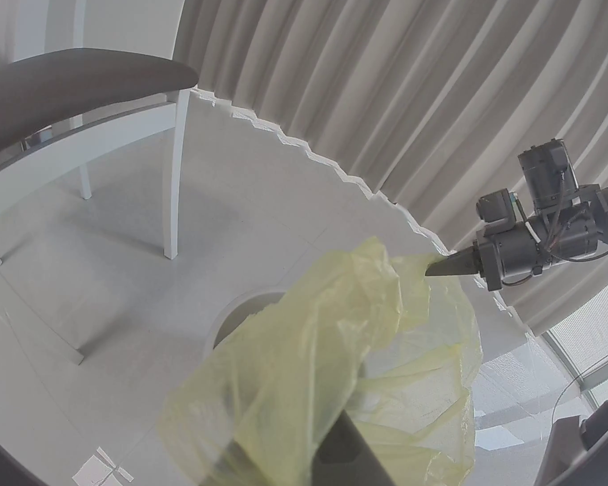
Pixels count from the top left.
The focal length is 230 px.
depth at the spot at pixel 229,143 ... 1094 millimeters
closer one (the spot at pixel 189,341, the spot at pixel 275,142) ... the spot at pixel 189,341
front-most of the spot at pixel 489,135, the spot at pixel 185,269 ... the spot at pixel 185,269
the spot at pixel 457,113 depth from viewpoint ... 951 millimeters
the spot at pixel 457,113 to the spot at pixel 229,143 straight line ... 1163 millimeters
